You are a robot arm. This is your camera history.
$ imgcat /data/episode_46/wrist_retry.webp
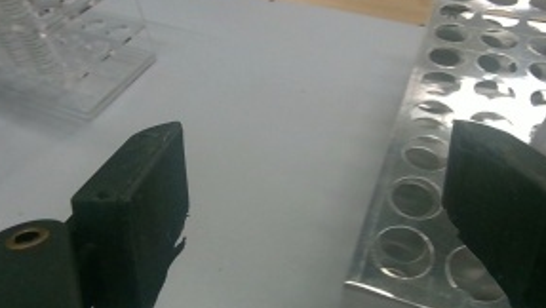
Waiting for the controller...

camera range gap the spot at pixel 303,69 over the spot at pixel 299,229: 3.9 inches
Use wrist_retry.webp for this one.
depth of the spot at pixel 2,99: 12.6 inches
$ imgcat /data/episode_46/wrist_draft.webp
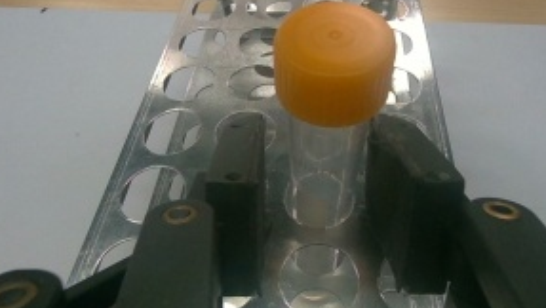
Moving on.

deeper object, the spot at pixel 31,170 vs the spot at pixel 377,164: the spot at pixel 31,170
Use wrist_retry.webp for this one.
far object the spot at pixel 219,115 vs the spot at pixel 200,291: the spot at pixel 219,115
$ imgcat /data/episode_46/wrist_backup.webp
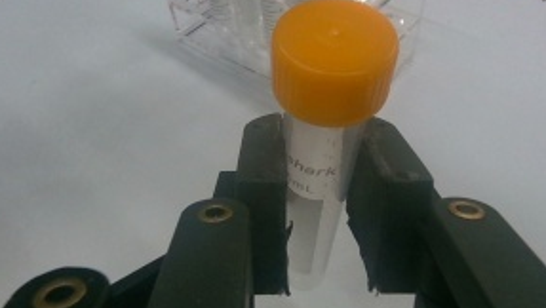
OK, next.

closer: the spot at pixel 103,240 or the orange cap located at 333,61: the orange cap located at 333,61
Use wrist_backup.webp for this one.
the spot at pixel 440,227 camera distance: 2.7 inches
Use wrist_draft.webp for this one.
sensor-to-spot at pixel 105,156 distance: 8.9 inches
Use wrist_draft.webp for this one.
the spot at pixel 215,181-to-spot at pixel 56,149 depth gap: 6.2 inches
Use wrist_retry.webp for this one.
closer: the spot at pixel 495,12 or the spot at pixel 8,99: the spot at pixel 495,12
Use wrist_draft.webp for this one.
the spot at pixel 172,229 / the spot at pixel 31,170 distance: 7.5 inches
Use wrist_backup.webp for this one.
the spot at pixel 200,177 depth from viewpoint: 9.1 inches
